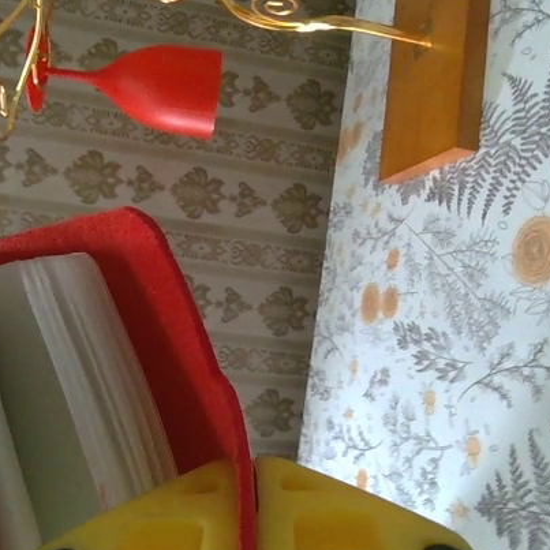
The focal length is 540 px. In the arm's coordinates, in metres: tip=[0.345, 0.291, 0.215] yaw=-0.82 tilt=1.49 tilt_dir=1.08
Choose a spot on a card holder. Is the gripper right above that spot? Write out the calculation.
Card holder: at (48, 406)
Spot straight below the gripper: right of the image
Offset right in the image: about 0.010 m (measured in the arm's xy plane; from this camera angle, the point appears left of the landing spot)
Offset up in the image: about 0.006 m
Image right, in the arm's axes = (cos(yaw), sin(yaw)) = (cos(-0.82), sin(-0.82)) = (0.682, -0.731)
Image up, in the arm's axes = (-sin(yaw), cos(yaw)) = (0.731, 0.682)
Move = offset right * image right + offset up * image up = 0.010 * (0.682, -0.731) + 0.006 * (0.731, 0.682) = (0.011, -0.003) m
New position = tip + move = (0.345, 0.291) + (0.011, -0.003) = (0.356, 0.288) m
Distance to move = sqrt(0.011^2 + (-0.003)^2) = 0.011 m
Lined up (within 0.02 m)? 0.011 < 0.02, so yes
